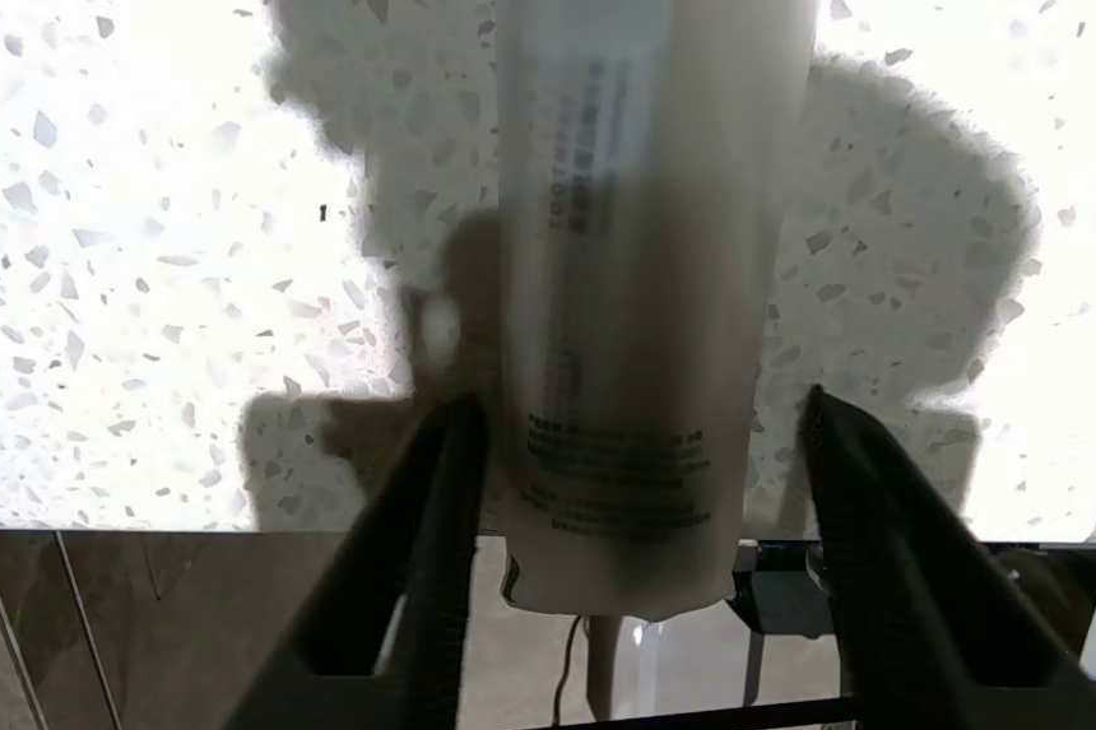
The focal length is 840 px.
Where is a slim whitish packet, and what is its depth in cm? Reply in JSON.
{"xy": [630, 319], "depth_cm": 11.4}
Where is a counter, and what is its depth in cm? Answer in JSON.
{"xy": [19, 254], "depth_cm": 11.7}
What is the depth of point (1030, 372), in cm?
12.3
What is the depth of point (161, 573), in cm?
64.4
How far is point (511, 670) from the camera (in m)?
1.208
